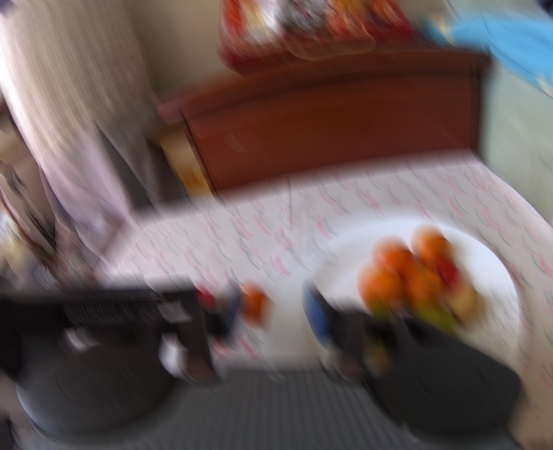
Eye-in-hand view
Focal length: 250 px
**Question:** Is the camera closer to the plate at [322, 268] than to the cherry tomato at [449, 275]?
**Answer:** No

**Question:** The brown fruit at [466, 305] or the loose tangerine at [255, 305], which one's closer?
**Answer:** The brown fruit

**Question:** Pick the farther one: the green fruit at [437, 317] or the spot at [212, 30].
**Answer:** The spot at [212, 30]

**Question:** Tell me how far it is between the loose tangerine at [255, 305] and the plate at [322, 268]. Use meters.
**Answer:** 0.065 metres

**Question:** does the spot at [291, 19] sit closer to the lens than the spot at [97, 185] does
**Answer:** Yes

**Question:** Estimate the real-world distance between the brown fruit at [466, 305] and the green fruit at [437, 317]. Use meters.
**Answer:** 0.025 metres

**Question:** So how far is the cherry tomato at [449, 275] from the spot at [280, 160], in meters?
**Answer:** 0.272 metres

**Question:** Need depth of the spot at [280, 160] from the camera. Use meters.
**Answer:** 0.361 metres

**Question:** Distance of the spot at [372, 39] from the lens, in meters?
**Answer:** 0.350 metres

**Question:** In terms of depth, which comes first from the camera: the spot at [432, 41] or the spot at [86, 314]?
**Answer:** The spot at [86, 314]

